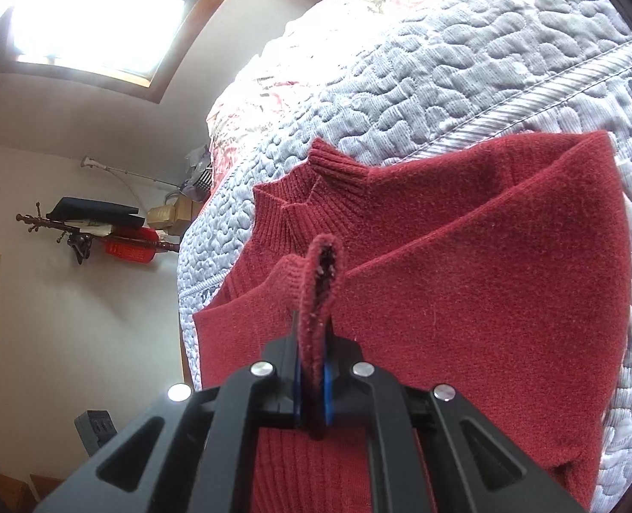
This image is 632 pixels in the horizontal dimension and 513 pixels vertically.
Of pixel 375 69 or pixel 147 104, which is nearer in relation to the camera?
pixel 375 69

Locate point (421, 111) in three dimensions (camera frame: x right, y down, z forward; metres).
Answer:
(0.072, -0.099, 0.149)

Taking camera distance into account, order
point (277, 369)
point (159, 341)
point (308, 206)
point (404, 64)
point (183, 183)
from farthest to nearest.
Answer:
point (183, 183), point (159, 341), point (308, 206), point (404, 64), point (277, 369)

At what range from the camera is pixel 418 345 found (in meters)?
0.162

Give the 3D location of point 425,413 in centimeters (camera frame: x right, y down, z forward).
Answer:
(3.3, 4.8, 6.4)

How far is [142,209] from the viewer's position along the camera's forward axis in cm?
204.6

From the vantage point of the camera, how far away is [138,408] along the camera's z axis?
1.636 meters

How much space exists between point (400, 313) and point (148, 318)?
2.379 meters

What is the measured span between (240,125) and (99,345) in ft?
6.652

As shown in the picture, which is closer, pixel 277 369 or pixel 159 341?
pixel 277 369

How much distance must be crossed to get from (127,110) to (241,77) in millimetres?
1235

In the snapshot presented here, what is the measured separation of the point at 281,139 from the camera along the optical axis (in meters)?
0.270

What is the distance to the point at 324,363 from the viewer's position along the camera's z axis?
0.283 ft

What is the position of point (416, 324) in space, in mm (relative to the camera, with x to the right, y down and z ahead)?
(68, 46, 164)

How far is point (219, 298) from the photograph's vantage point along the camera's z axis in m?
0.389

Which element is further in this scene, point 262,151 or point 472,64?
point 262,151

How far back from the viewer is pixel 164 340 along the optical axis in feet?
6.588

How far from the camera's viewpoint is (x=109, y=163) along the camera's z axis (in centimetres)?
172.4

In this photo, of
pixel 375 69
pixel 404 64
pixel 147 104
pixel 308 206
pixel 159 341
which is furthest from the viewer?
pixel 159 341

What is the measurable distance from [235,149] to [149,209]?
5.755ft

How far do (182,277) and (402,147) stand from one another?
1.693 ft

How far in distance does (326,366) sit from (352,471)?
7.47 inches

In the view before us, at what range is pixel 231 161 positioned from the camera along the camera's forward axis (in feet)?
2.986
